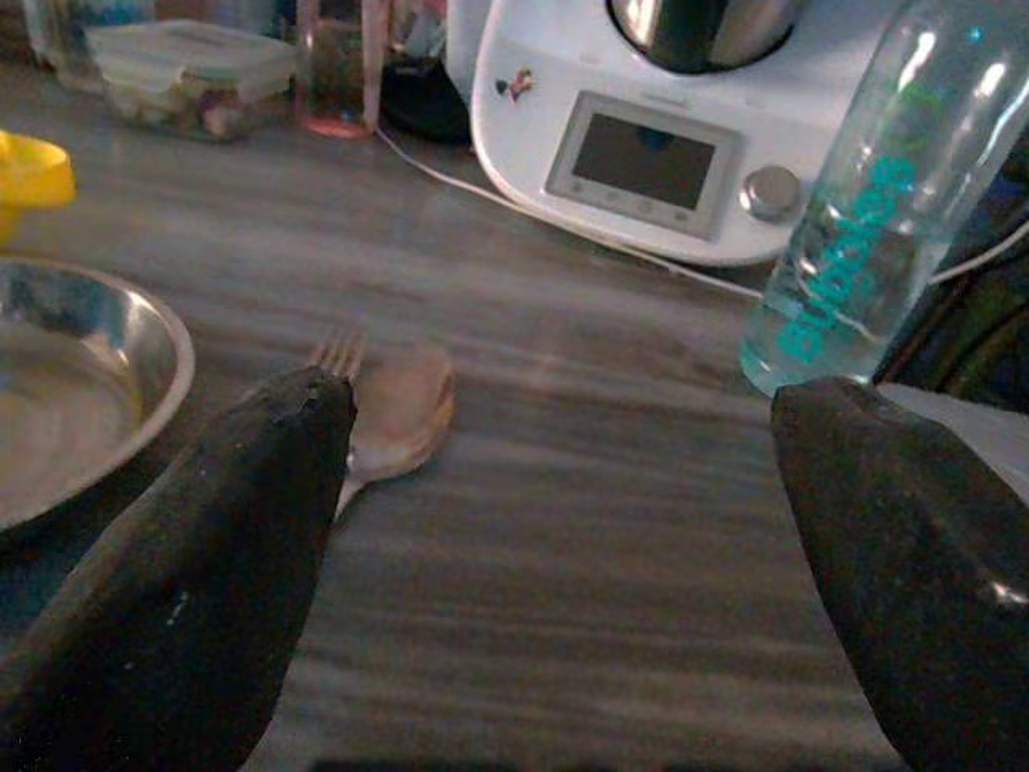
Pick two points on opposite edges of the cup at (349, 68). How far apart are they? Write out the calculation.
Actual size ≈ 7.0 cm
Edges: (298, 67), (382, 69)
Size in the image = √((382 - 298)² + (69 - 67)²) = 84 px
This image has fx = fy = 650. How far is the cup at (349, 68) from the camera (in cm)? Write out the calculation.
Distance = focal length · actual size / size in the image = 650 · 7.0 / 84 = 54.2 cm
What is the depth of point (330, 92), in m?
0.570
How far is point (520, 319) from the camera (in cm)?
35.4
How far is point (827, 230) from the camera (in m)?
0.297
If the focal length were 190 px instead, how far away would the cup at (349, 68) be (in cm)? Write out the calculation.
Distance = focal length · actual size / size in the image = 190 · 7.0 / 84 = 15.8 cm
